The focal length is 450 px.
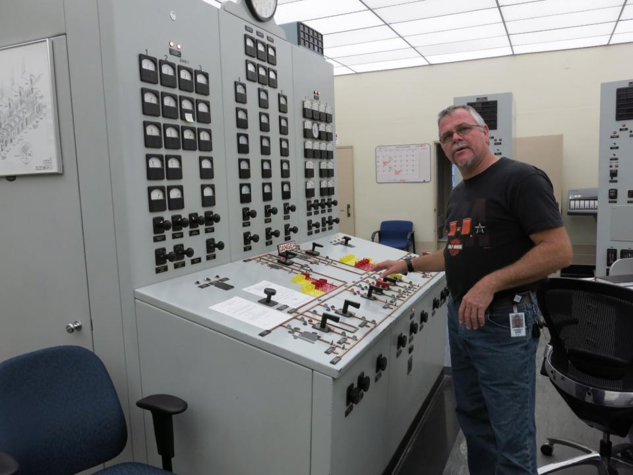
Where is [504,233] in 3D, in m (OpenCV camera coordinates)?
(0.67, -0.01, 1.59)

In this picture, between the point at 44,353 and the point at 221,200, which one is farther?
the point at 221,200

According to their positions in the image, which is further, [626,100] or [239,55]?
[626,100]

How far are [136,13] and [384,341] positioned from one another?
1.61m

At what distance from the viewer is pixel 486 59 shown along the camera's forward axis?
591cm

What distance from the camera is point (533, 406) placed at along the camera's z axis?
66.1 inches

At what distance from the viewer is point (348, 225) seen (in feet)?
23.1

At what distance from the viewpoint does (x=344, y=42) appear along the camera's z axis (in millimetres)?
5195

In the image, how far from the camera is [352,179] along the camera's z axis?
22.7ft

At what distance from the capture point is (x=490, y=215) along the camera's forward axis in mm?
1605

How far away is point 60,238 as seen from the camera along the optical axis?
1847 millimetres

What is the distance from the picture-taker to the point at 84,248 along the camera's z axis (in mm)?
1796

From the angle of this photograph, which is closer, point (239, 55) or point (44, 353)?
point (44, 353)

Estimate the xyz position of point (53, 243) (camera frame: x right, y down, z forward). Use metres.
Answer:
(-1.10, 0.02, 1.87)

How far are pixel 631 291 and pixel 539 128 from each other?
4819mm

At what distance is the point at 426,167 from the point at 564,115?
5.94ft

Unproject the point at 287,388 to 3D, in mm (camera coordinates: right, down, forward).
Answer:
(-95, 492, 1458)

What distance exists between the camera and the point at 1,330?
2.07 m

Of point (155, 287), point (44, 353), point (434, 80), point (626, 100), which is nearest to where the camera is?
point (44, 353)

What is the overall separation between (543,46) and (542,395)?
439 centimetres

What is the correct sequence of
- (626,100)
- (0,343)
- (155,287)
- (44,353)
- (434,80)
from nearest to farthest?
(44,353) → (155,287) → (0,343) → (626,100) → (434,80)

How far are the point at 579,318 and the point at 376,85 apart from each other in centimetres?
547

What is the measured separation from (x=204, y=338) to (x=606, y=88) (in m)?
4.55
